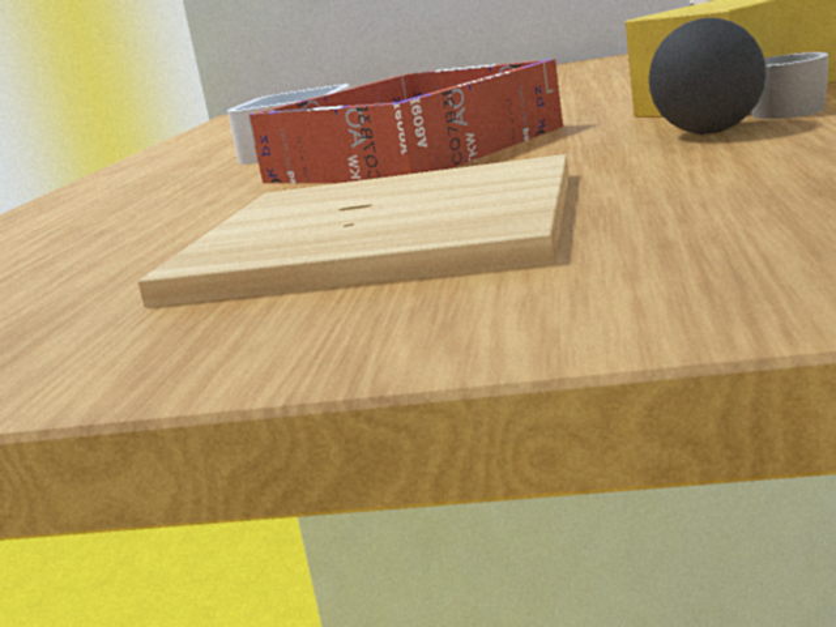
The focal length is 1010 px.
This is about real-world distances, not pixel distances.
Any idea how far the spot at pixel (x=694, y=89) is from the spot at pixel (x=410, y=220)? about 172 mm
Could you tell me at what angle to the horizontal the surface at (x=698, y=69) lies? about 76 deg
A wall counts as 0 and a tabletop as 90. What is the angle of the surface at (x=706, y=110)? about 28 deg
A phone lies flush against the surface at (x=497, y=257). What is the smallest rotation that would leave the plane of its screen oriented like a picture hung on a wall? about 0 deg
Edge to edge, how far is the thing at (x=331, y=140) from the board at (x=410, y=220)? about 29 mm
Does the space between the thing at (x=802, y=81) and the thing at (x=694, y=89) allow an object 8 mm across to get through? no
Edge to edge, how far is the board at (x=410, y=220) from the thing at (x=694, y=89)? about 65 mm
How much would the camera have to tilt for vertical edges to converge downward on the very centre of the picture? about 72 deg
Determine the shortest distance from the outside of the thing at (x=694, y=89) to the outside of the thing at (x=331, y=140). about 80 mm
